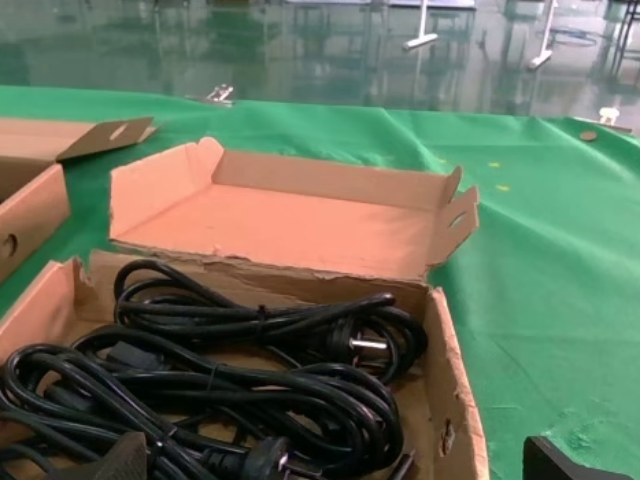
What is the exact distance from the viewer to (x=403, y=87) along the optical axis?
2.900m

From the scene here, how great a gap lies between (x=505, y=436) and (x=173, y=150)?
13.73 inches

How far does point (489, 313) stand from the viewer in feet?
1.253

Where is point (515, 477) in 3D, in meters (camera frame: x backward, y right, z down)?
(-0.276, 0.100, 0.122)

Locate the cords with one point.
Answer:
[247, 377]

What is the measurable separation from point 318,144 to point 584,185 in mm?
287

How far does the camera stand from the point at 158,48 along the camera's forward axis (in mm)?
3481

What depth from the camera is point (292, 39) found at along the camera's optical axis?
366.1cm

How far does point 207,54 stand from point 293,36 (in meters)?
0.669

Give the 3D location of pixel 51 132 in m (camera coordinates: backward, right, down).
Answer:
(-0.645, -0.327, -0.131)

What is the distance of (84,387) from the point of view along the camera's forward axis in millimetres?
274

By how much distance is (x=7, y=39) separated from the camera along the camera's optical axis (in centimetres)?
363.1

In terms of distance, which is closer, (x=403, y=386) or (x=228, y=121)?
(x=403, y=386)

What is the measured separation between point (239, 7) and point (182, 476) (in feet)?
15.385

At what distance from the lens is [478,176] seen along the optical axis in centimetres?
55.8

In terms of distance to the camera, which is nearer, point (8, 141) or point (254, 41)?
point (8, 141)

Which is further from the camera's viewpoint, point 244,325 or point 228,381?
point 244,325

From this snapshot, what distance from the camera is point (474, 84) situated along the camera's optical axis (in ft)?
9.630
